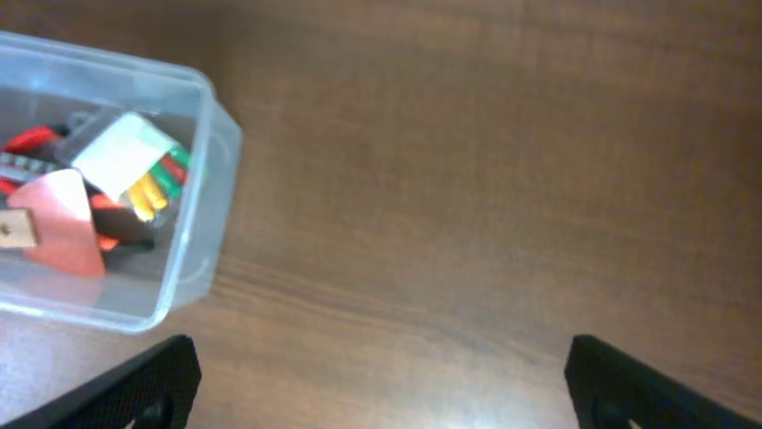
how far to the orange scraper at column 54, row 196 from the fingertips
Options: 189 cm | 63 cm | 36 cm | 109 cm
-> 36 cm
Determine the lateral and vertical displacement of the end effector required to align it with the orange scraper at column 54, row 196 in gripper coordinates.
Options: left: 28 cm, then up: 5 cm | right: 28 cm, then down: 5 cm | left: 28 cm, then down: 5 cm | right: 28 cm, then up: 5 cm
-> left: 28 cm, then down: 5 cm
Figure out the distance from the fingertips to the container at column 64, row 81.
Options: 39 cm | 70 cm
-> 39 cm
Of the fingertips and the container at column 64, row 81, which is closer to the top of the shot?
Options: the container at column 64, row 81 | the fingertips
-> the container at column 64, row 81
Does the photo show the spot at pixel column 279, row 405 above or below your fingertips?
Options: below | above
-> below
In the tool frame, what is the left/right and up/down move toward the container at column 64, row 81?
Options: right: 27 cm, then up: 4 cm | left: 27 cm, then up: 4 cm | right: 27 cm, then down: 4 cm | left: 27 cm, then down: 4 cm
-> left: 27 cm, then up: 4 cm
